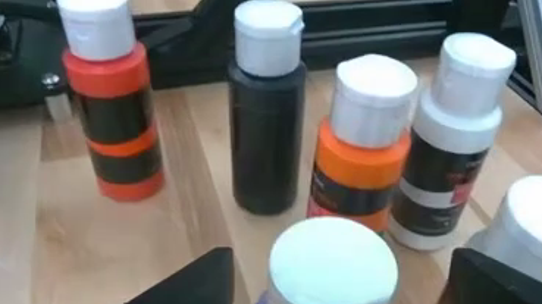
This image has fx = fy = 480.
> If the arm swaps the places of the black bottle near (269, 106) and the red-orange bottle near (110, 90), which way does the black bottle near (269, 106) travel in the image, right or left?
left
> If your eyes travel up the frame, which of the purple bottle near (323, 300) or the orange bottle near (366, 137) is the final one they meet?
the orange bottle
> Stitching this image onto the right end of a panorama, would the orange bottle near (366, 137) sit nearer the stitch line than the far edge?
no
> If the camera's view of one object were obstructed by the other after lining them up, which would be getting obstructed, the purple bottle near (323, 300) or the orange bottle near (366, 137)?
the orange bottle
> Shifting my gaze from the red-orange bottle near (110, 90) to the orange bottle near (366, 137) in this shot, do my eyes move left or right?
right
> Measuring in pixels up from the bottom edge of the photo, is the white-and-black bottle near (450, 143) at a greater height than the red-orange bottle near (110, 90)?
no
